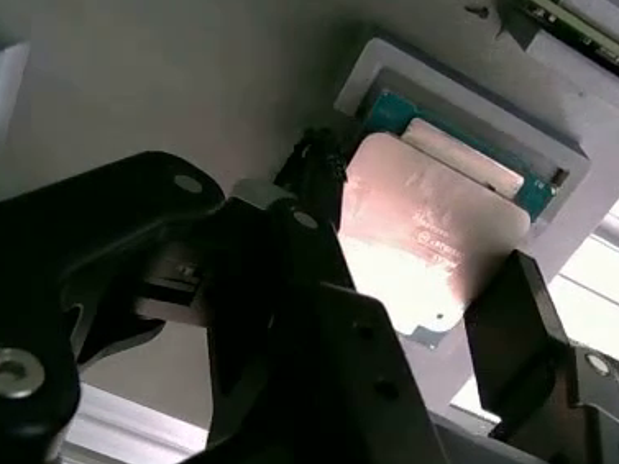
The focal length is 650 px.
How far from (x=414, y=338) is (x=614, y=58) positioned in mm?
81

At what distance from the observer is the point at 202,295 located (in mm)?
113

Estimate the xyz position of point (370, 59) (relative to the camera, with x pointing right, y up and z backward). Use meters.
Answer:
(0.013, 0.036, -0.137)

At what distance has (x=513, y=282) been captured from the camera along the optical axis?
0.143 m

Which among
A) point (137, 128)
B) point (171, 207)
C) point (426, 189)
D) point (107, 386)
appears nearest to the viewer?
point (171, 207)

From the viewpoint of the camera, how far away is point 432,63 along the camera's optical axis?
0.142 m

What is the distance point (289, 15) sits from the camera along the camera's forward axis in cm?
14.7

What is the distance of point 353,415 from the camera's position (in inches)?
2.93

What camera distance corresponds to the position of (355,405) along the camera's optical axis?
76mm

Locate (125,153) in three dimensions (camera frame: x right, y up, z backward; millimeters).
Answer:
(-45, 19, -167)

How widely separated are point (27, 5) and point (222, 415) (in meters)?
0.106

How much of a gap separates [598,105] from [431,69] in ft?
0.141

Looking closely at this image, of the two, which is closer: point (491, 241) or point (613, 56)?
point (613, 56)

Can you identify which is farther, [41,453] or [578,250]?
[578,250]

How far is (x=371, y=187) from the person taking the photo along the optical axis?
14.3cm

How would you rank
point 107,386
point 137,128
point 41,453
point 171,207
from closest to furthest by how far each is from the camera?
point 41,453
point 171,207
point 137,128
point 107,386

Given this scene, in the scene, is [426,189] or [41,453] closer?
[41,453]

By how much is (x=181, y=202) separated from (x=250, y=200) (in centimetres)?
1.8

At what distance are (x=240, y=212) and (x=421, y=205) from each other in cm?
4.5

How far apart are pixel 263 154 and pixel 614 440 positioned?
10.4cm

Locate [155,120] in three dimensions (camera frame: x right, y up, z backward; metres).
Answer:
(-0.037, 0.027, -0.162)

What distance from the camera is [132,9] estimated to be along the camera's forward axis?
0.150m

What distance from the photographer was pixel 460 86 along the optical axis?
5.42 inches
